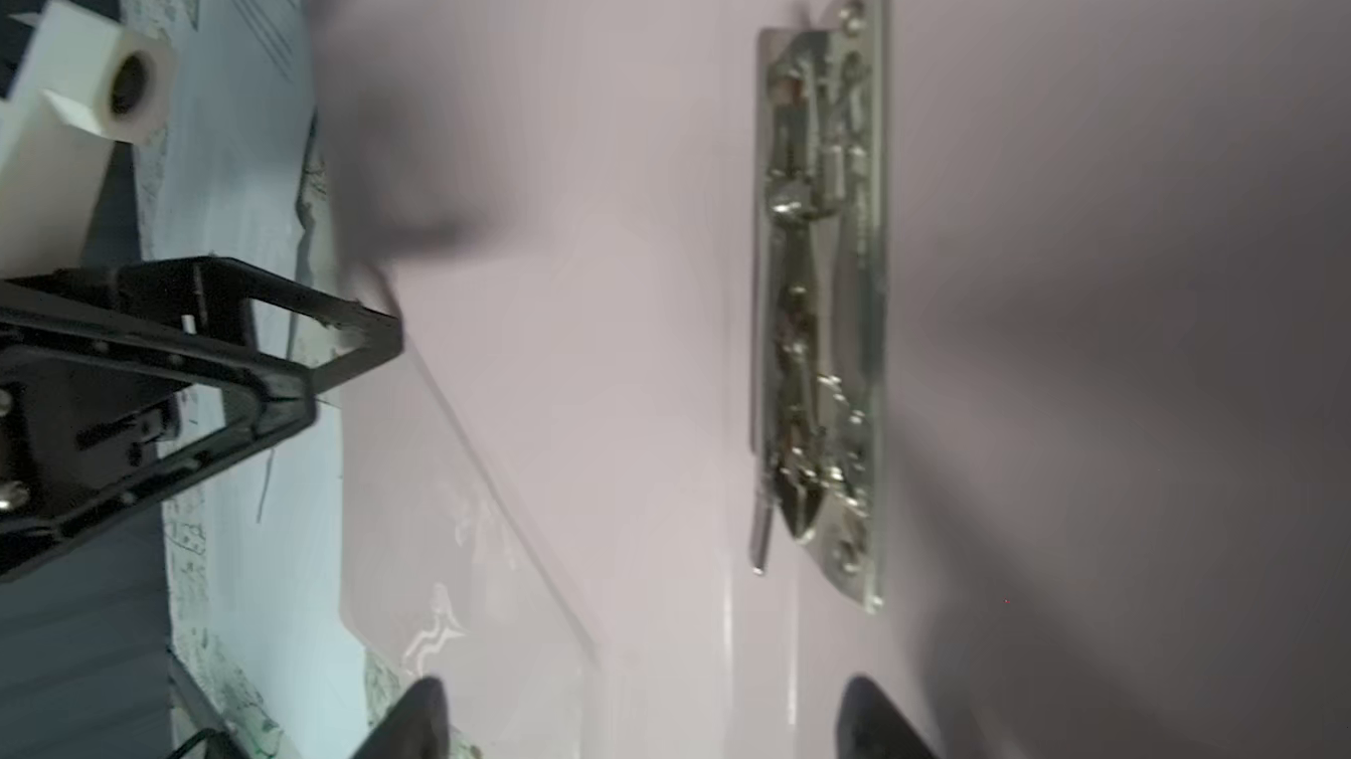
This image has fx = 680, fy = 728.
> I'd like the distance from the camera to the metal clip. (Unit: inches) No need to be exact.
5 in
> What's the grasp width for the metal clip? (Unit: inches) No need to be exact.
1 in
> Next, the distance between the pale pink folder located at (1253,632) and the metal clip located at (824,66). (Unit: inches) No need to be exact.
4 in
